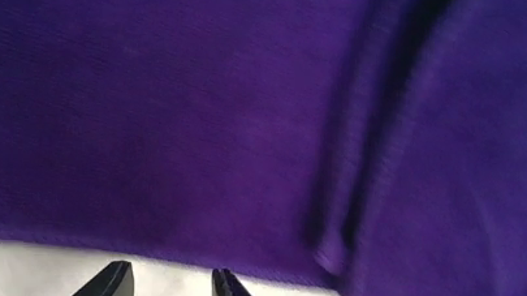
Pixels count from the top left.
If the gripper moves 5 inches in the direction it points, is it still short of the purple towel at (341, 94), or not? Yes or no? no
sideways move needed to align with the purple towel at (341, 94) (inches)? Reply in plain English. In the left-right direction, the purple towel at (341, 94) is displaced from the claw by 2.3 inches right.
